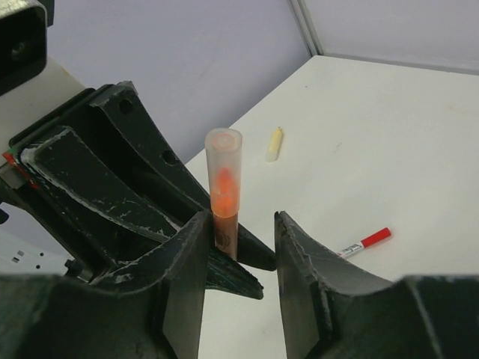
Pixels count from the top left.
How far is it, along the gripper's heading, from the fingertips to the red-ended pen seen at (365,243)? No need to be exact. I'd say 13 centimeters.
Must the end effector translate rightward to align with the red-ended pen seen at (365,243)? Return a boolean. True
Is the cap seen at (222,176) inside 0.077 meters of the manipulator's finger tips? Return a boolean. True
